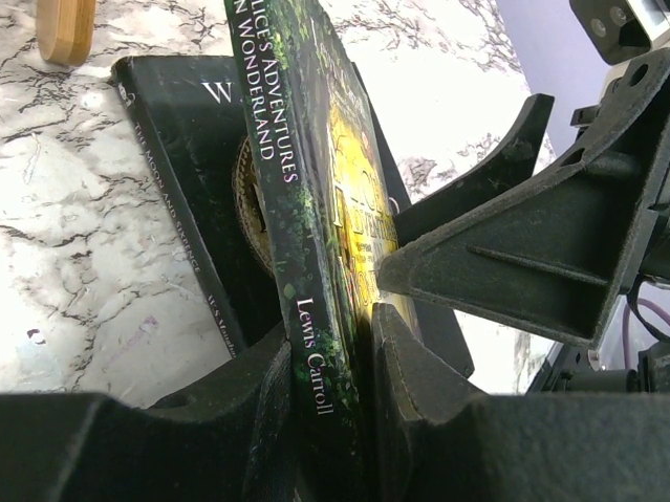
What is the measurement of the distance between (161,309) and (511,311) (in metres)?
0.138

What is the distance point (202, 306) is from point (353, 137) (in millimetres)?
97

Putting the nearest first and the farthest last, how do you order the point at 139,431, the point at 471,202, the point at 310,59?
the point at 139,431, the point at 310,59, the point at 471,202

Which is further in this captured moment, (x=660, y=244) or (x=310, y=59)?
(x=660, y=244)

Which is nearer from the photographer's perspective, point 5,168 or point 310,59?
point 310,59

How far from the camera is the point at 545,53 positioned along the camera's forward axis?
0.566m

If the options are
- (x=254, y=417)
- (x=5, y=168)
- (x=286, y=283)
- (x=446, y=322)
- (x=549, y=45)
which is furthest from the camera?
(x=549, y=45)

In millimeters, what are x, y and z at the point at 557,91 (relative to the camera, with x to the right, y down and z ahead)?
(289, -207, 573)

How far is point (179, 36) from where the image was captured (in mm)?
228

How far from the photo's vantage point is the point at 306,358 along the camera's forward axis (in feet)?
0.358

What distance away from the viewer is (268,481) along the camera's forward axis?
0.080m

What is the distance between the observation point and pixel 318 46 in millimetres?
155

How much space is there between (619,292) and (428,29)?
1.091 feet

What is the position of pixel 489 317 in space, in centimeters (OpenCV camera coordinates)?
(5.7, 2.5, 16.5)

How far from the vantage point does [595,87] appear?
545 mm

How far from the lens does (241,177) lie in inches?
8.26

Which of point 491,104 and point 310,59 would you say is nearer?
point 310,59

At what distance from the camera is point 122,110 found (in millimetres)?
199

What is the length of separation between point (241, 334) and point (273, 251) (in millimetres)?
92

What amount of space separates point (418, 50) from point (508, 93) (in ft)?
0.564

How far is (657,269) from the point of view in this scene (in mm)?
192

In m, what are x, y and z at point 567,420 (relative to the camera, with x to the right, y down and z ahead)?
(0.017, 0.012, 0.032)

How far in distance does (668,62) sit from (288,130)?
11.9 cm
